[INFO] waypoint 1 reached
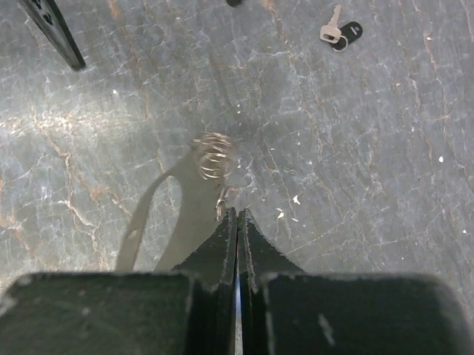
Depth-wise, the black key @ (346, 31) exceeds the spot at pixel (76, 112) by 5.8 cm.
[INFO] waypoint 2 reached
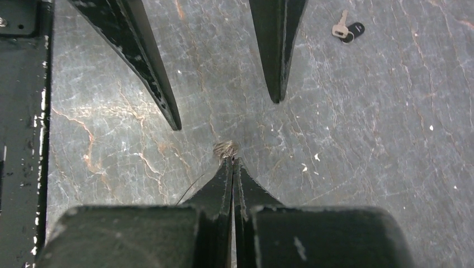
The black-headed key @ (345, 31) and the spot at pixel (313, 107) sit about 13.6 cm from each other.
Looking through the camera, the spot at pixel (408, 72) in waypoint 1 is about 40.0 cm away.
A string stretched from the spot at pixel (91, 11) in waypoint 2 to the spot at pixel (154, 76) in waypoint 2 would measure 3.3 cm.
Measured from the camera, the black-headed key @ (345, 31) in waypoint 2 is 37.6 cm away.
